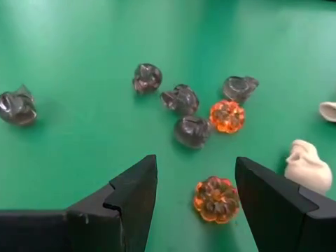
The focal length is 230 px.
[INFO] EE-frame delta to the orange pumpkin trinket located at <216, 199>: right by 0.9 cm, down by 1.8 cm, back by 0.3 cm
